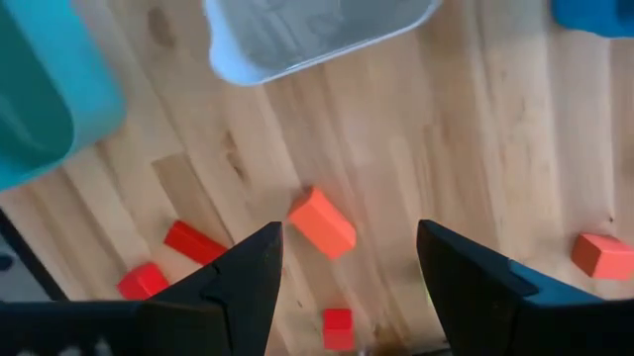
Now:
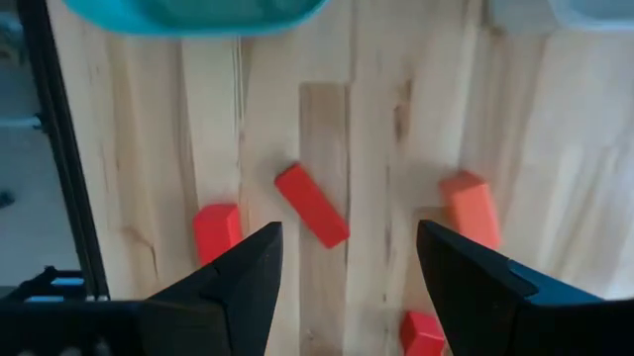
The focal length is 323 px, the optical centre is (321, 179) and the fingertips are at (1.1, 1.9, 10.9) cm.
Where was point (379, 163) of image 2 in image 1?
[239, 202]
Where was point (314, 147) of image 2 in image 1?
[185, 205]
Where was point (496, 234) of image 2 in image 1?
[348, 237]
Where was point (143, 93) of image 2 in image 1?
[57, 208]
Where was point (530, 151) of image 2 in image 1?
[357, 152]
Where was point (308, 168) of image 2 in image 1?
[188, 222]
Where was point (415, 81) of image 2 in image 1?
[232, 131]
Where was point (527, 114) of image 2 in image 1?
[338, 123]
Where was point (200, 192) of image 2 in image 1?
[126, 261]
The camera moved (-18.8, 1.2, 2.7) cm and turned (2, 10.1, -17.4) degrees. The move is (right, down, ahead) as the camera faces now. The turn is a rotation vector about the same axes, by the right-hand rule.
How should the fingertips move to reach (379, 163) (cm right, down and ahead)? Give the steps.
Match in image 1: (239, 202)
Lens distortion: small
Corrected for the turn = (239, 202) rotated by (-2, -10.1, 17.4) degrees = (170, 179)
Parallax in x = 170 - 379 = -209 px
Pixels from centre = 170 - 321 = -151 px
Depth = (focal length · move right - pixels from centre · move ahead) / parallax = (323 · (-18.8) - (-151) · 2.7) / (-209) = (-6072.4 - (-407.7)) / (-209) = -5664.7 / (-209) = 27.1 cm
Right of the camera = (x - centre x) · depth / focal length = (379 - 321) · 27.1 / 323 = 4.9 cm
Down from the camera = (y - centre y) · depth / focal length = (163 - 179) · 27.1 / 323 = -1.3 cm
From the fingertips = (right, down, depth) - fingertips = (4.9, -1.3, 27.1) - (1.1, 1.9, 10.9) = (3.8, -3.2, 16.2) cm
Is that point where the fingertips would close? no
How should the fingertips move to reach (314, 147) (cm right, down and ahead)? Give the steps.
Match in image 1: (185, 205)
Lens distortion: small
Corrected for the turn = (185, 205) rotated by (-2, -10.1, 17.4) degrees = (109, 164)
Parallax in x = 109 - 314 = -205 px
Pixels from centre = 109 - 321 = -212 px
Depth = (focal length · move right - pixels from centre · move ahead) / parallax = (323 · (-18.8) - (-212) · 2.7) / (-205) = (-6072.4 - (-572.4)) / (-205) = -5500 / (-205) = 26.8 cm
Right of the camera = (x - centre x) · depth / focal length = (314 - 321) · 26.8 / 323 = -0.6 cm
Down from the camera = (y - centre y) · depth / focal length = (147 - 179) · 26.8 / 323 = -2.7 cm
From the fingertips = (right, down, depth) - fingertips = (-0.6, -2.7, 26.8) - (1.1, 1.9, 10.9) = (-1.7, -4.6, 15.9) cm
Is that point where the fingertips would close? no
